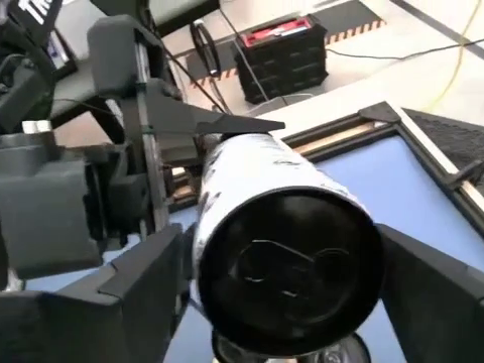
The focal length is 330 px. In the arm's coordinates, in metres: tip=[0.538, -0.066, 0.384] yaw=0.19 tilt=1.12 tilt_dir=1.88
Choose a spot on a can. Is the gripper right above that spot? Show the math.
Can: pixel (287, 246)
Where the gripper would land: (280, 239)
Gap right in the image: about 0.003 m
Gap up in the image: about -0.009 m
Image right, in the arm's axes = (cos(yaw), sin(yaw)) = (cos(0.19), sin(0.19)) = (0.982, 0.189)
Image up, in the arm's axes = (-sin(yaw), cos(yaw)) = (-0.189, 0.982)
Move = gap right * image right + gap up * image up = 0.003 * (0.982, 0.189) + (-0.009) * (-0.189, 0.982) = (0.005, -0.008) m
Goal = tip + move = (0.538, -0.066) + (0.005, -0.008) = (0.543, -0.074) m
Distance to move = sqrt(0.005^2 + (-0.008)^2) = 0.009 m
Lined up (within 0.02 m)? 0.009 < 0.02, so yes
